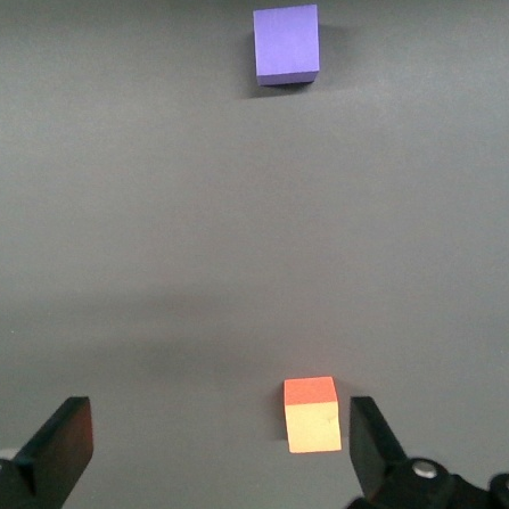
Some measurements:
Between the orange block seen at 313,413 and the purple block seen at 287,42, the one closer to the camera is the purple block.
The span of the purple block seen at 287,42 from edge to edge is 2.5 in.
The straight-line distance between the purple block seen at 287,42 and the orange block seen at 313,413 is 15.6 in.
